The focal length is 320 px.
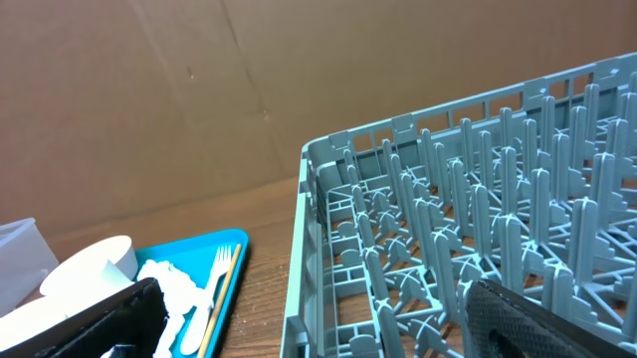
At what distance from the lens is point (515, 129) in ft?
1.368

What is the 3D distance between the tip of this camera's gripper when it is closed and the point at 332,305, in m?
0.222

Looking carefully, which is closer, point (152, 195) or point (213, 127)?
point (213, 127)

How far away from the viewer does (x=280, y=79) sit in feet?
1.860

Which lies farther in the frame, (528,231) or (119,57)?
(119,57)

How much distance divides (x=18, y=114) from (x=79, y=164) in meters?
0.137

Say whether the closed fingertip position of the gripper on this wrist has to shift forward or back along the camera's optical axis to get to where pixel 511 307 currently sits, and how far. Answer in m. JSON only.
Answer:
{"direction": "back", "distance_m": 0.020}

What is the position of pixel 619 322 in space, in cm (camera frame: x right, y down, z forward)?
(21.9, 10.5, 23.1)

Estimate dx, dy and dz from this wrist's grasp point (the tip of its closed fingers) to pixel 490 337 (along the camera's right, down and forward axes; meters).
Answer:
(0.046, 0.007, -0.011)

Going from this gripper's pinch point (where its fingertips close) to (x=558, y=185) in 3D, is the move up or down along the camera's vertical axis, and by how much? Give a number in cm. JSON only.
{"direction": "up", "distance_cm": 2.7}

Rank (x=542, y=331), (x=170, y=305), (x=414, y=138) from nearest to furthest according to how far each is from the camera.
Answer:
(x=542, y=331), (x=170, y=305), (x=414, y=138)

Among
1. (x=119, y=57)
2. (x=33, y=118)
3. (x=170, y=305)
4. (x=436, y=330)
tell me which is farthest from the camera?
(x=33, y=118)

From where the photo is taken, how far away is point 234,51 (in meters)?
0.551

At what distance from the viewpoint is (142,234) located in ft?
2.017

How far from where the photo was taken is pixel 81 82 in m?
0.591

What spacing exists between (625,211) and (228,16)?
574mm

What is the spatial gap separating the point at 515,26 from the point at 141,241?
73.4 cm

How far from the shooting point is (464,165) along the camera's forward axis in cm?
44.7

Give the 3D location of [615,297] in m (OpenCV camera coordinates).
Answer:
(0.233, 0.093, 0.249)

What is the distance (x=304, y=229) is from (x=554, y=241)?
0.775 ft

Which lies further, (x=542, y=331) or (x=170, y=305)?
(x=170, y=305)

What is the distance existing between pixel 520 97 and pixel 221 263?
1.538 ft

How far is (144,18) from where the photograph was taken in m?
0.536

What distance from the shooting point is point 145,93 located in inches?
23.36

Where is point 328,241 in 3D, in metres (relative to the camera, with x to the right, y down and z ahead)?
(0.016, 0.077, 0.394)

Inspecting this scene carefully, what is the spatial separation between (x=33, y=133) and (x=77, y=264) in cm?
34.0

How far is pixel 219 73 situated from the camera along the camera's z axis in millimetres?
569
